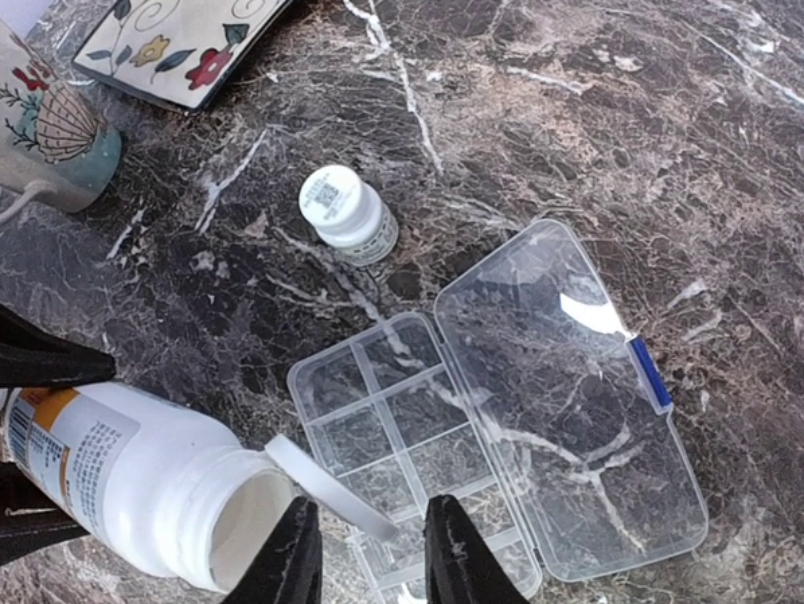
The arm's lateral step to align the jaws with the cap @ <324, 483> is 0.01 m left.
